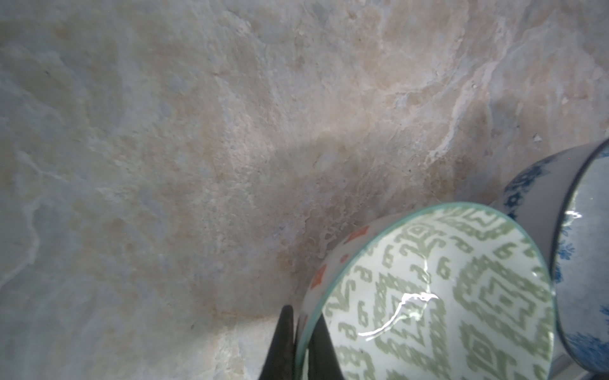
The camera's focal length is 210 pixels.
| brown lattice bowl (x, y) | Brown lattice bowl not visible. |
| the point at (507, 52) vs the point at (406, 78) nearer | point at (406, 78) |
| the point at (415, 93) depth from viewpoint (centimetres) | 14 |
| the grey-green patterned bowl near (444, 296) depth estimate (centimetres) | 13 |
